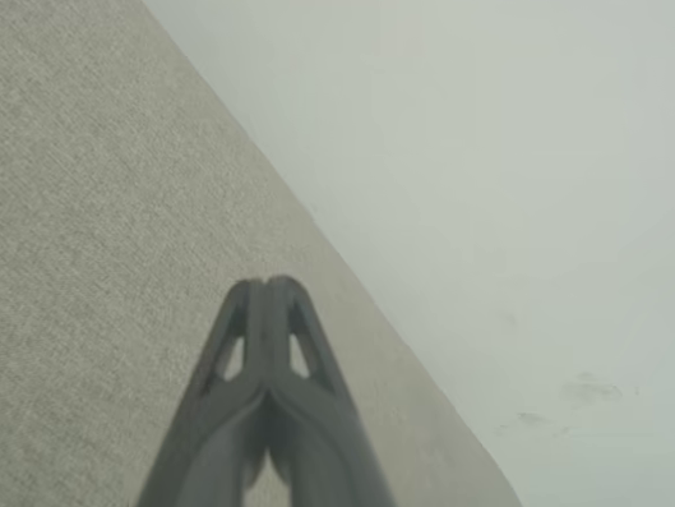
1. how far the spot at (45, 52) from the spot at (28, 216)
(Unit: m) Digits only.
0.092
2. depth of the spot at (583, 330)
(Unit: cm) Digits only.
81.4
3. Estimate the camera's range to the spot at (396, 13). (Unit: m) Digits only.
0.580
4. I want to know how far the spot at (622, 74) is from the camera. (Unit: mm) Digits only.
614
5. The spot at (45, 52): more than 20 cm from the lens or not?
Yes.
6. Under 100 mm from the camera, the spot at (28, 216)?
No.
